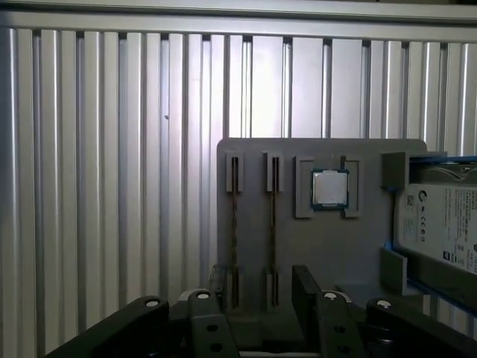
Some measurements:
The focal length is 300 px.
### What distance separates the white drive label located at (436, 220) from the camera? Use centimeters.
22.8

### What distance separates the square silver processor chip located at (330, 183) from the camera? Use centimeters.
27.2

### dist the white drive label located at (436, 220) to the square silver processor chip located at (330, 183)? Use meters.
0.087

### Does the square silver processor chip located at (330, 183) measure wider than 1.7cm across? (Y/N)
Y

